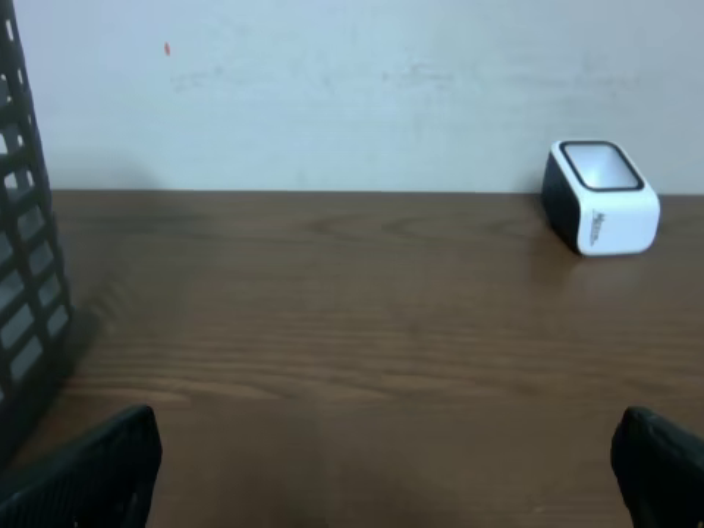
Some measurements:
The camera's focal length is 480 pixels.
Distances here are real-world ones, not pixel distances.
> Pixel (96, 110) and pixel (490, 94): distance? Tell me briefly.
Roughly 44.6 cm.
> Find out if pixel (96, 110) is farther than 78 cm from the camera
No
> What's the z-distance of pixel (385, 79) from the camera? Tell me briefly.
Estimated at 53.2 cm.
